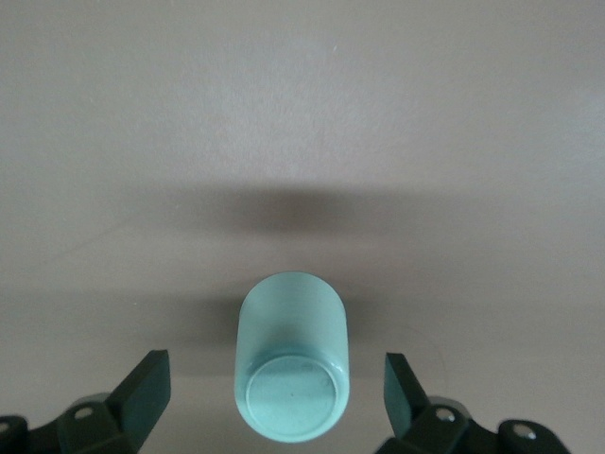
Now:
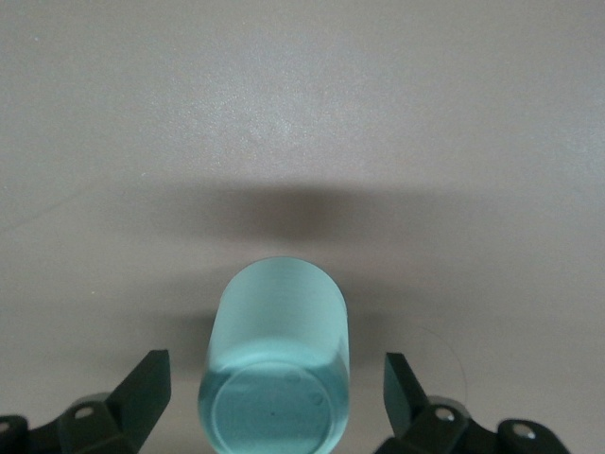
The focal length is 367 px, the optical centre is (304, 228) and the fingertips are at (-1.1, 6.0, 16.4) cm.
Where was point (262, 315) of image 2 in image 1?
[280, 320]
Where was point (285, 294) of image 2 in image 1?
[297, 303]
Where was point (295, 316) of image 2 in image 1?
[306, 321]
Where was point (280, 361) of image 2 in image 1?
[297, 356]
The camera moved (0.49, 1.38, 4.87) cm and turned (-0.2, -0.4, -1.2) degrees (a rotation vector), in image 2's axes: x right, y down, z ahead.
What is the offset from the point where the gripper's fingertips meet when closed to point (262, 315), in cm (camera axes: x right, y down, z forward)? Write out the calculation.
Match in image 1: (280, 320)
Lens distortion: small
Without the rotation = (280, 320) rotated by (0.2, 0.4, 1.2) degrees = (281, 318)
Shift in x = 281 - 262 = 19 px
Pixels from centre = 281 - 304 = -23 px
Depth = (focal length · move right - pixels from centre · move ahead) / shift = (367 · 0.49 - (-23) · 4.87) / 19 = (179.83 - (-112.01)) / 19 = 291.84 / 19 = 15.4 cm
Right of the camera = (x - centre x) · depth / focal length = (262 - 304) · 15.4 / 367 = -1.8 cm
Down from the camera = (y - centre y) · depth / focal length = (315 - 228) · 15.4 / 367 = 3.7 cm
From the fingertips = (right, down, depth) - fingertips = (-1.8, 3.7, 15.4) - (-1.1, 6.0, 16.4) = (-0.7, -2.3, -1.0) cm
Between the fingers? no
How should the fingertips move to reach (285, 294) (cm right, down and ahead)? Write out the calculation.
Match in image 1: (297, 303)
Lens distortion: small
Without the rotation = (297, 303) rotated by (0.2, 0.4, 1.2) degrees = (298, 302)
Shift in x = 298 - 285 = 13 px
Pixels from centre = 298 - 304 = -6 px
Depth = (focal length · move right - pixels from centre · move ahead) / shift = (367 · 0.49 - (-6) · 4.87) / 13 = (179.83 - (-29.22)) / 13 = 209.05 / 13 = 16.1 cm
Right of the camera = (x - centre x) · depth / focal length = (285 - 304) · 16.1 / 367 = -0.8 cm
Down from the camera = (y - centre y) · depth / focal length = (294 - 228) · 16.1 / 367 = 2.9 cm
From the fingertips = (right, down, depth) - fingertips = (-0.8, 2.9, 16.1) - (-1.1, 6.0, 16.4) = (0.3, -3.1, -0.3) cm
Between the fingers? no
